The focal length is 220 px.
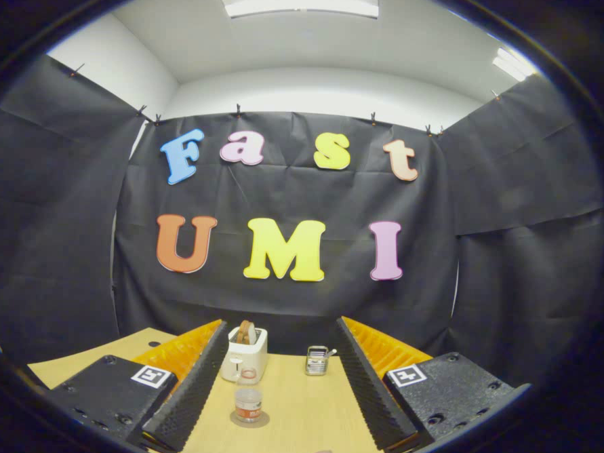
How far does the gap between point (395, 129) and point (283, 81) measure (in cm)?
101.4

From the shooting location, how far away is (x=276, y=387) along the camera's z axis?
1.641ft

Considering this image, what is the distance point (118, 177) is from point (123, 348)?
1092 millimetres

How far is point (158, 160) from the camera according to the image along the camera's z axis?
1126 mm

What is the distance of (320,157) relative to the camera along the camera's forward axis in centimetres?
113.2

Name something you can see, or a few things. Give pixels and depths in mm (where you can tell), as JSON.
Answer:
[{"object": "coaster", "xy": [263, 420]}, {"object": "white toaster", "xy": [245, 355], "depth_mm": 517}, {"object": "small metal cup", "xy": [318, 359], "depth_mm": 646}]

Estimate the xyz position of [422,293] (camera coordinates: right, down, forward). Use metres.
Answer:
(0.579, 0.348, 0.897)

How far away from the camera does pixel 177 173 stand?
43.09 inches

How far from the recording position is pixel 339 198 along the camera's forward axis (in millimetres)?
1062

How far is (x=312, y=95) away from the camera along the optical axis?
1370mm

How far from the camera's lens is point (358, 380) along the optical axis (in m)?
0.09

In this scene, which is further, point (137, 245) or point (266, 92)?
point (266, 92)

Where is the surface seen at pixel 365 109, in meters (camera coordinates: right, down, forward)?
(0.459, -0.939, 1.313)

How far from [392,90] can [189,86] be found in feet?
6.05

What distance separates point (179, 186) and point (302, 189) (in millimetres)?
667

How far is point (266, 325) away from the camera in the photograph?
848 millimetres

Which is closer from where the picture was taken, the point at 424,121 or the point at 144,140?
the point at 144,140

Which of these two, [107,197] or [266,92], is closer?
[107,197]
